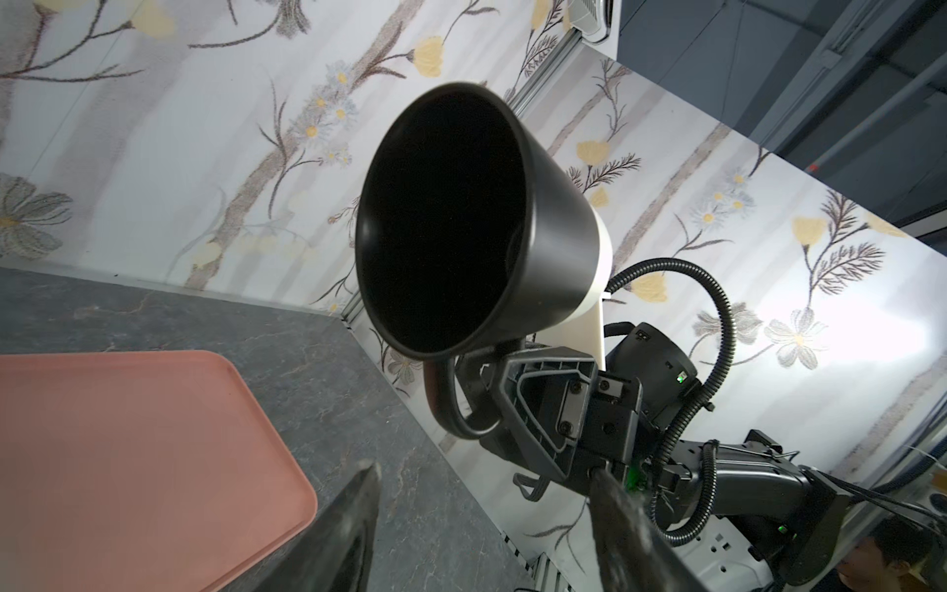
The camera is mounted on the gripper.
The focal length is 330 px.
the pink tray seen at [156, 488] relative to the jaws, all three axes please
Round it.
Left 12 inches / down 8 inches / forward 6 inches.
